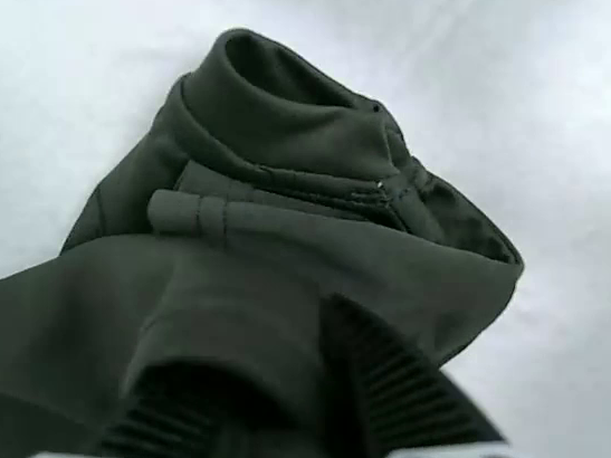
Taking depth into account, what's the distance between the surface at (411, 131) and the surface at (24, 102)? about 12 cm
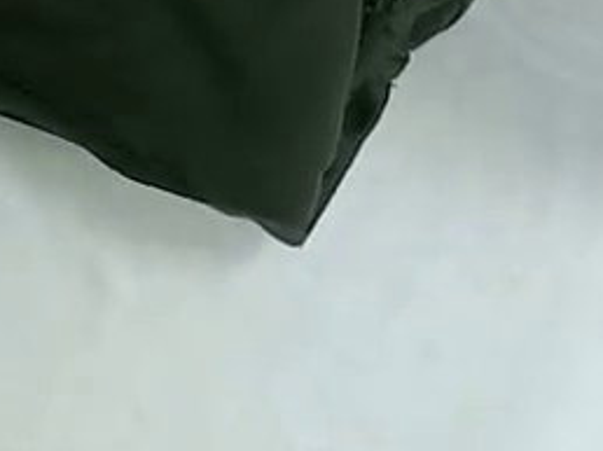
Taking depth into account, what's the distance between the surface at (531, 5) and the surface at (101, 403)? about 12 cm
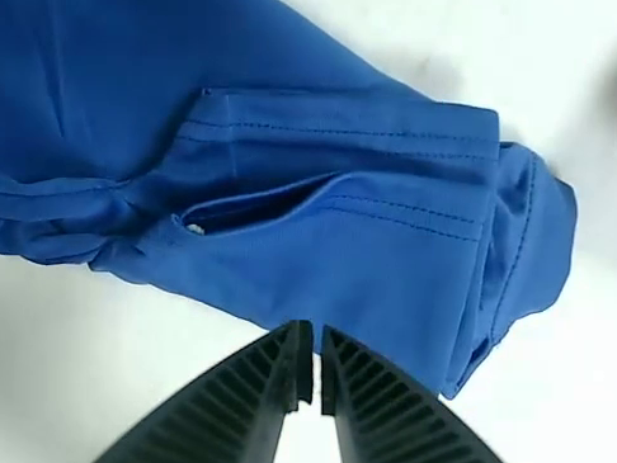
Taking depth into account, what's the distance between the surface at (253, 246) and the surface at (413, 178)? about 6 cm
